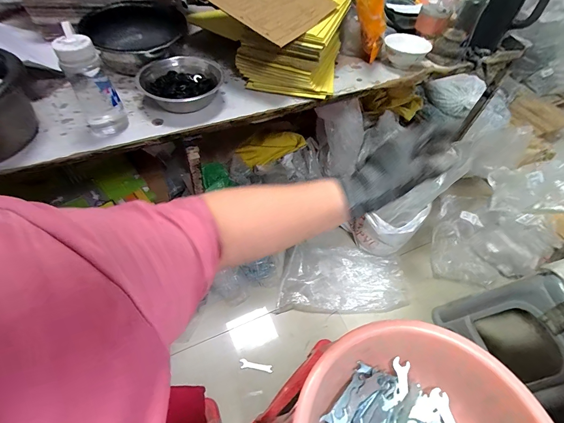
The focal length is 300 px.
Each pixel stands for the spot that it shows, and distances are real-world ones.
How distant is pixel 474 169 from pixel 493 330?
0.717m

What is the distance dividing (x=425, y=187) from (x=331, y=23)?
21.83 inches

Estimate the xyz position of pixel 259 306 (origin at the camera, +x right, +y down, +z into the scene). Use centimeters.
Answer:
(-8.8, 36.5, 114.2)

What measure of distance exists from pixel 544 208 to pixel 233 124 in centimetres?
118.5

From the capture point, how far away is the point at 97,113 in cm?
62.9

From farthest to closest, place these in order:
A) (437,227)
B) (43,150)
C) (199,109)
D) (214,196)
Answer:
(437,227), (199,109), (43,150), (214,196)

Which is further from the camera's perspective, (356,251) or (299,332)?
(356,251)

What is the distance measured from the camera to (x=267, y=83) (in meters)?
0.748

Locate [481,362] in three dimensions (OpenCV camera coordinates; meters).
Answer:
(0.318, 0.242, 0.471)

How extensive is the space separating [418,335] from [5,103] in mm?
804

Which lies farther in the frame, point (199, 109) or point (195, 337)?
point (195, 337)

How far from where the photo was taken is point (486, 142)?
4.376 ft

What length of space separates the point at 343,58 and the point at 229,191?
2.531 feet

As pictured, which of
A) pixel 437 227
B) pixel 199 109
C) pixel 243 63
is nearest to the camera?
pixel 199 109

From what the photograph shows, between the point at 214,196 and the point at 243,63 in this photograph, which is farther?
the point at 243,63

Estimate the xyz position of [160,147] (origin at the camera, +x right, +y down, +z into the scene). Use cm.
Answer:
(-46.2, -24.2, 112.1)

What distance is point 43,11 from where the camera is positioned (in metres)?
0.777

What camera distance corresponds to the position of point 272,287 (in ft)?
3.845

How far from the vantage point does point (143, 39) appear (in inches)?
33.46

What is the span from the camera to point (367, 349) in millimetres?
510

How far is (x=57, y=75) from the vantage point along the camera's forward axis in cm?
68.6

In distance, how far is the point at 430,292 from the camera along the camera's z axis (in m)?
1.236

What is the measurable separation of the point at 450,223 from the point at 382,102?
27.31 inches
